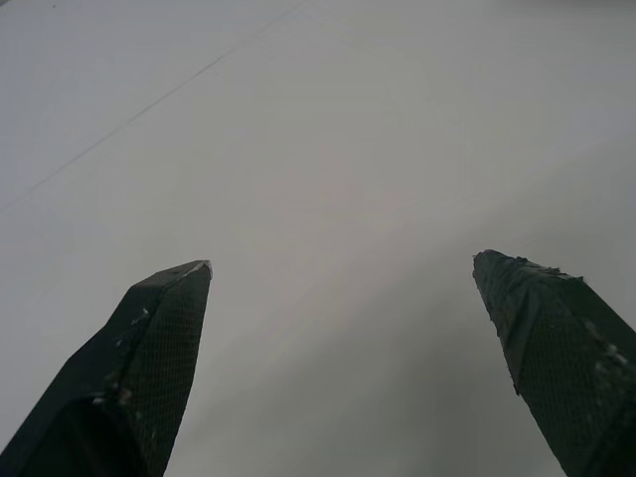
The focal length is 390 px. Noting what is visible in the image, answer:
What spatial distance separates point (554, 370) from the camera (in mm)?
71

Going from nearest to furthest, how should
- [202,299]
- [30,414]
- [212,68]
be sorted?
[30,414] < [202,299] < [212,68]

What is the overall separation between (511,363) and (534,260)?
1.64 inches

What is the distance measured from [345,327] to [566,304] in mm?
85

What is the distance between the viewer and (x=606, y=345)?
0.197 feet

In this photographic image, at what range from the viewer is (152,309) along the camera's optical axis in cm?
6.8

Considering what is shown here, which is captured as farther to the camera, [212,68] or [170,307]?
[212,68]

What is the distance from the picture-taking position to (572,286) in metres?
0.071

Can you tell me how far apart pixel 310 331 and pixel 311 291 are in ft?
0.056

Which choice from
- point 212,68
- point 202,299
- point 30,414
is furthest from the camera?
point 212,68

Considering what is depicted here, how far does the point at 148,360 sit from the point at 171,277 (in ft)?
0.062

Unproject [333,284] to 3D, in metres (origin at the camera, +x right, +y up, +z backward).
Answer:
(0.006, -0.017, -0.155)

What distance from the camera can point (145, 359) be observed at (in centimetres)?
6.4

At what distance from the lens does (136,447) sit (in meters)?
0.061

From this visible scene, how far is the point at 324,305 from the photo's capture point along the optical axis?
0.496 ft

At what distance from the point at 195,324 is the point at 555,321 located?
7.2 centimetres

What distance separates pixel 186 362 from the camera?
0.268ft

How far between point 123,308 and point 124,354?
0.011m

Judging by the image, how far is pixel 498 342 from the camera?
102 millimetres

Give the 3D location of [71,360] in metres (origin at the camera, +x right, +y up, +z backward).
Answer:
(-0.039, -0.018, -0.061)

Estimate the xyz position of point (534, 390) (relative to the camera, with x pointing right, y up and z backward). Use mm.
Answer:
(42, -29, -78)

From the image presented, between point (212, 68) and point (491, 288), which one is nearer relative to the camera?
point (491, 288)

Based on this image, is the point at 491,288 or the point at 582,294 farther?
the point at 491,288
